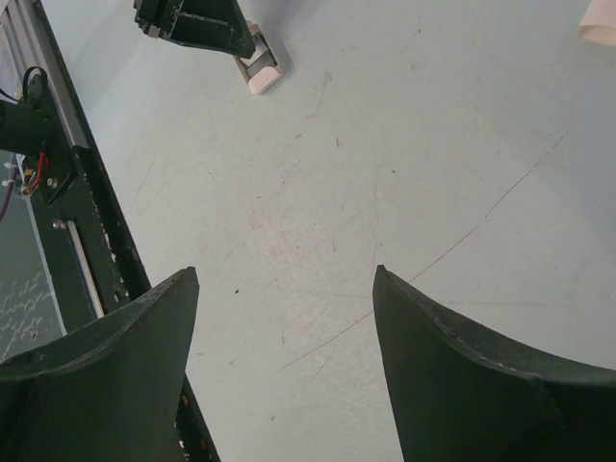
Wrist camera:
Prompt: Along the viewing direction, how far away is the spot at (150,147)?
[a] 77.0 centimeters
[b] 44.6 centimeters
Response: [b] 44.6 centimeters

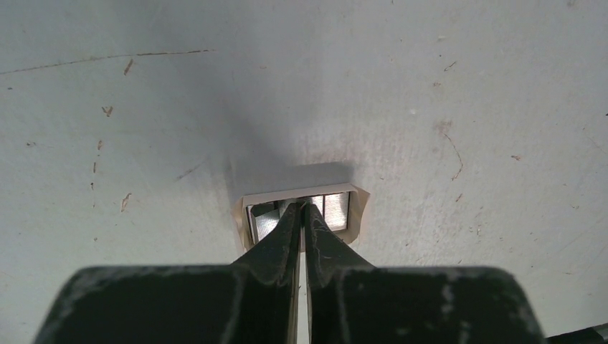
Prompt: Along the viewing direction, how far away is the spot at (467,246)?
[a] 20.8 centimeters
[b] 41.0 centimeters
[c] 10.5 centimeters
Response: [a] 20.8 centimeters

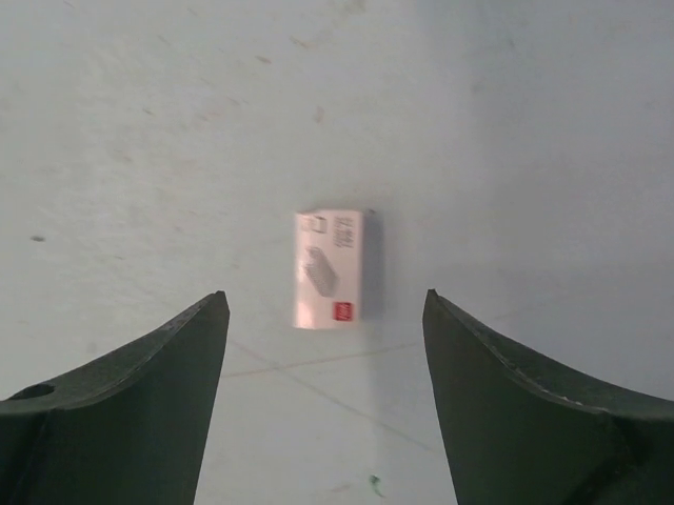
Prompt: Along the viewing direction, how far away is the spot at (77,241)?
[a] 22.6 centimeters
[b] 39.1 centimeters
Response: [a] 22.6 centimeters

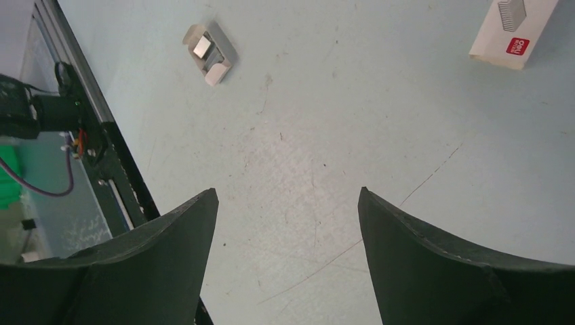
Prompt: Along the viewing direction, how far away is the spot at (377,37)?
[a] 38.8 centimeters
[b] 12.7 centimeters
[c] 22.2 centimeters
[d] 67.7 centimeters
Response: [c] 22.2 centimeters

